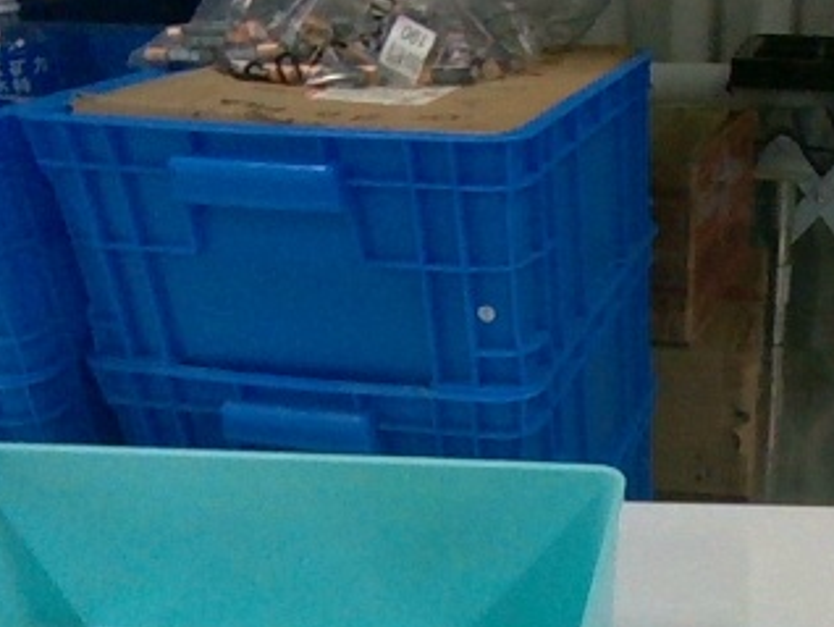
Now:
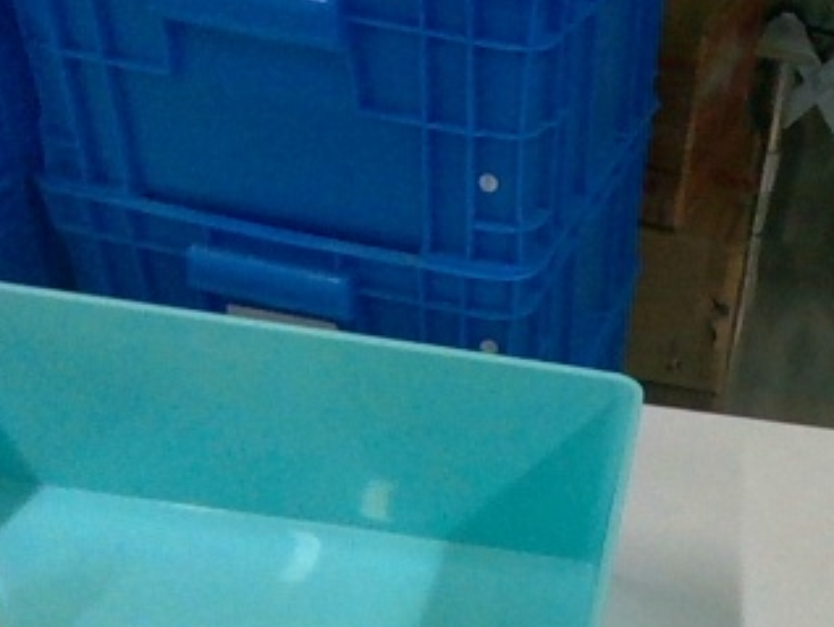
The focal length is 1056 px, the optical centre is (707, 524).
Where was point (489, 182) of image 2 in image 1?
[487, 312]
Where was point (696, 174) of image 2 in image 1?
[703, 291]
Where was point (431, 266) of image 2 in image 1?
[442, 395]
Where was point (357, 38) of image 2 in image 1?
[356, 198]
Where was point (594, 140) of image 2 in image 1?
[589, 266]
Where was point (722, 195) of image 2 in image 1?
[732, 308]
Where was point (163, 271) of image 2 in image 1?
[201, 429]
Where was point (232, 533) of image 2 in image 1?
out of view
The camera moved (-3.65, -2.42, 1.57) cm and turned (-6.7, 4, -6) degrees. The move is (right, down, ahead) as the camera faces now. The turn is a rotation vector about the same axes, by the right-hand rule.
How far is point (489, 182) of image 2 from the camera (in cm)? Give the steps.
Match in image 1: (487, 312)
Lens distortion: small
Without the rotation = (487, 312) rotated by (6.7, -4, 6) degrees = (432, 148)
Parallax in x = 432 - 489 = -57 px
Pixels from centre = 432 - 707 = -275 px
Depth = (focal length × move right - pixels from centre × move ahead) / parallax = (1056 × (-3.65) - (-275) × 1.57) / (-57) = (-3854.4 - (-431.75)) / (-57) = -3422.65 / (-57) = 60.0 cm
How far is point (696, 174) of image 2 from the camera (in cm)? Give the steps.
Match in image 1: (703, 291)
Lens distortion: small
Without the rotation = (703, 291) rotated by (6.7, -4, 6) degrees = (660, 154)
Parallax in x = 660 - 696 = -36 px
Pixels from centre = 660 - 707 = -47 px
Depth = (focal length × move right - pixels from centre × move ahead) / parallax = (1056 × (-3.65) - (-47) × 1.57) / (-36) = (-3854.4 - (-73.79)) / (-36) = -3780.61 / (-36) = 105.0 cm
